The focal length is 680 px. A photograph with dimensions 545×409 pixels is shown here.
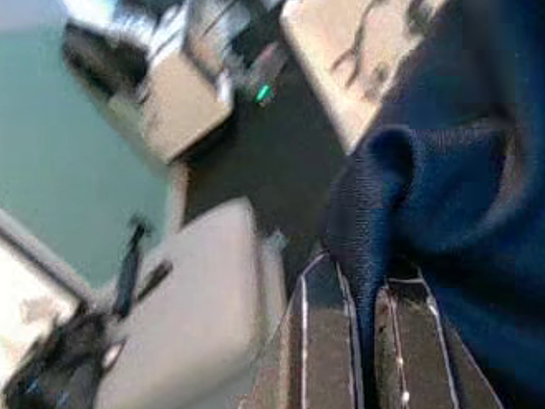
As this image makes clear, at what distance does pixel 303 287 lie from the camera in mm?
82

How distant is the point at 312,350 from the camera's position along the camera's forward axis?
0.074 m

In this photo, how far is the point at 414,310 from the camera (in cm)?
7.9

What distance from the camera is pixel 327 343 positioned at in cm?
7.5

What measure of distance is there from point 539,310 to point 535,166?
0.020 metres

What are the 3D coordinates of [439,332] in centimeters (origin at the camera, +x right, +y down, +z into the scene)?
(1.9, 1.5, 7.7)

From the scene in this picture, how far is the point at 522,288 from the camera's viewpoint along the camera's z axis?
0.093 m

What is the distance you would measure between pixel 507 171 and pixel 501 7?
24 mm

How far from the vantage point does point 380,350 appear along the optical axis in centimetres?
7.8

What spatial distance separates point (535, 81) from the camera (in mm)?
94

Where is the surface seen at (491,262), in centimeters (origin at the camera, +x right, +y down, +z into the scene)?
(3.0, 0.8, 9.2)

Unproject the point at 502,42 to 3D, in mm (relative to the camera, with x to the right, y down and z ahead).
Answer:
(33, -24, 95)

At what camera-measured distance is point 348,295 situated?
82 mm

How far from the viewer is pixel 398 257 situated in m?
0.084
